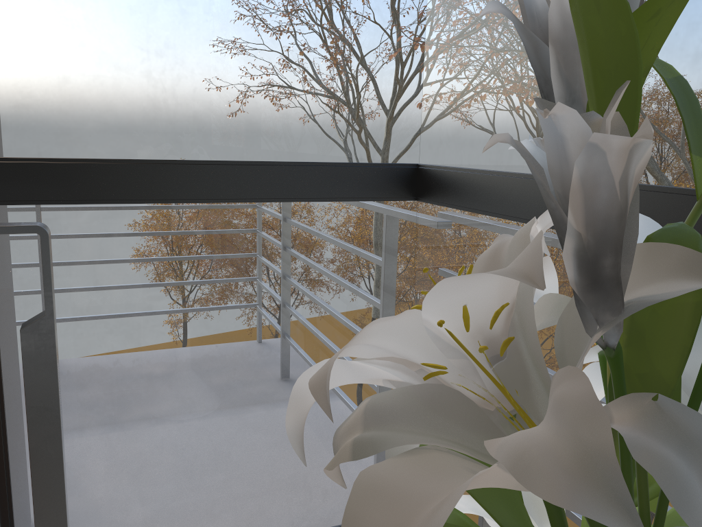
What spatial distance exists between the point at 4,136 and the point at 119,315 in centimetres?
376

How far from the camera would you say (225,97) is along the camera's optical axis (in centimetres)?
385

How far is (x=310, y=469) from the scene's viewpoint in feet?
20.2

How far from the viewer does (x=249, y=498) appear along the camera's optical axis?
5.76 meters

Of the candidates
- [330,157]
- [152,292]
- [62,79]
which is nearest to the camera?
[62,79]

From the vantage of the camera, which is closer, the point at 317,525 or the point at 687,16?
the point at 687,16

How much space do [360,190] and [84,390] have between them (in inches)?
220

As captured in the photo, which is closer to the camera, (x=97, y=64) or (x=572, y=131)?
(x=572, y=131)

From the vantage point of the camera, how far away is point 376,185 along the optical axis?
59.1 inches

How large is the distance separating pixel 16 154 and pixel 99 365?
3.65m

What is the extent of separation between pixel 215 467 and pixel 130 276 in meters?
3.00

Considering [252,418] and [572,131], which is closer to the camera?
[572,131]

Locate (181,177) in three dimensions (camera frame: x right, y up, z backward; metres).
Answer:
(-0.37, 0.17, -1.32)

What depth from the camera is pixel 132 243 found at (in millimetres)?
3650

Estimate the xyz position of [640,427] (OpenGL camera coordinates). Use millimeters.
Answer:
(102, -60, -214)

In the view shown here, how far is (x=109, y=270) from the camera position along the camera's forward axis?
342 cm

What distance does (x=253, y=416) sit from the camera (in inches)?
258

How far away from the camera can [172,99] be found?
368 cm

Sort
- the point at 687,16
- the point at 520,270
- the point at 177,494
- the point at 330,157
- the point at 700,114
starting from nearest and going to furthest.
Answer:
the point at 520,270
the point at 700,114
the point at 687,16
the point at 330,157
the point at 177,494

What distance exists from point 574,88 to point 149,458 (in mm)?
6071

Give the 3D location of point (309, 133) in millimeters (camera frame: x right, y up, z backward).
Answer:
(-276, 825, -4053)

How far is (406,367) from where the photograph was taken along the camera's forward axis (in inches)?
13.2

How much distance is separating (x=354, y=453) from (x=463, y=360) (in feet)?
0.25
